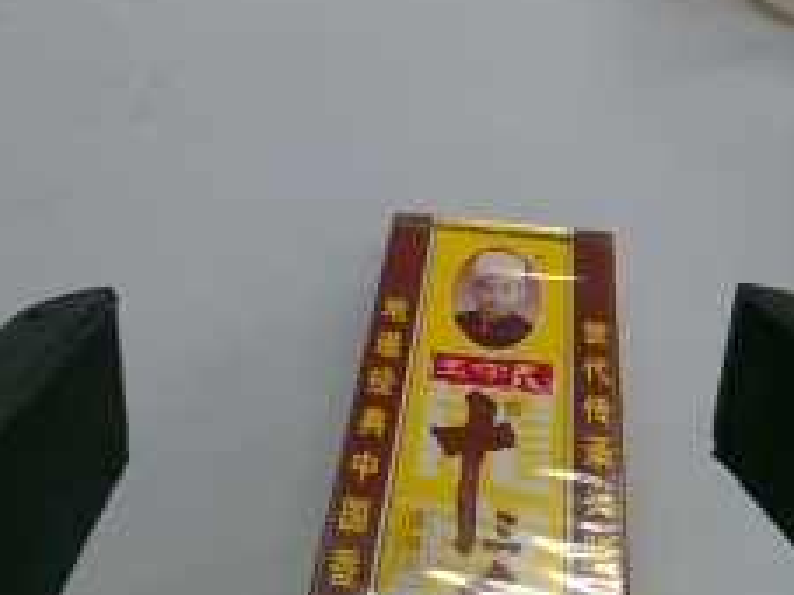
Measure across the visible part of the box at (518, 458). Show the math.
Actual size: about 5.8 cm
Edge pixels: (341, 458), (620, 458)
Size in pixels = 620 - 341 = 279 px
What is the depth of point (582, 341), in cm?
17.8
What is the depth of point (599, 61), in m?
0.294
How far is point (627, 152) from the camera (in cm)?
25.7
